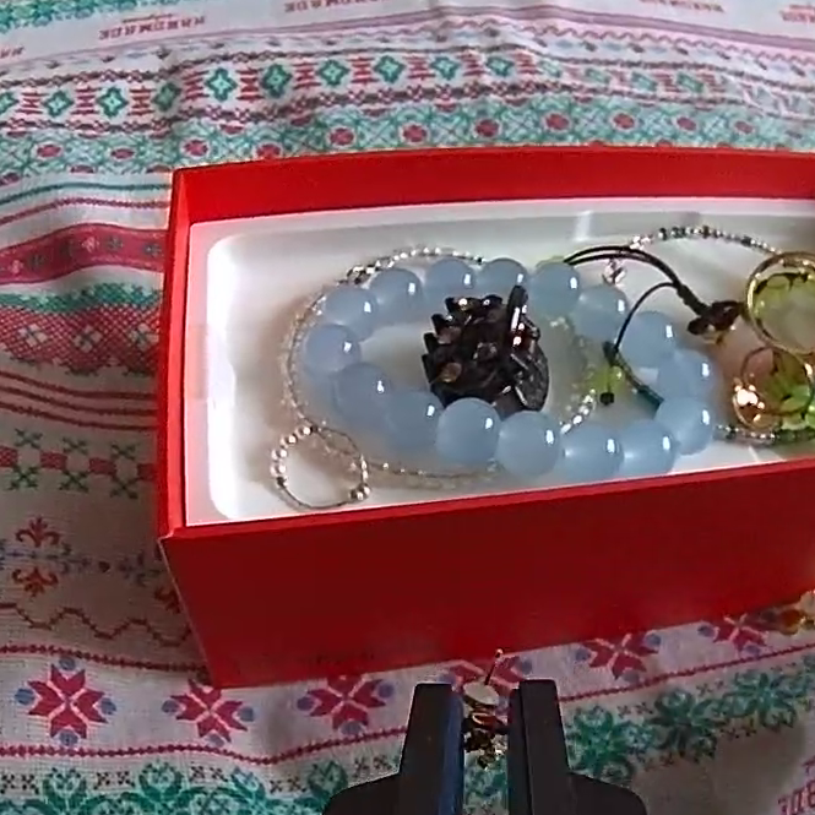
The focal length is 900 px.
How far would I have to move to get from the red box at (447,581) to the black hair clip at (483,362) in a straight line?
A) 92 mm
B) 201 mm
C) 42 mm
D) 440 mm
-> C
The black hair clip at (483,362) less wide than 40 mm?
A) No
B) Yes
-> B
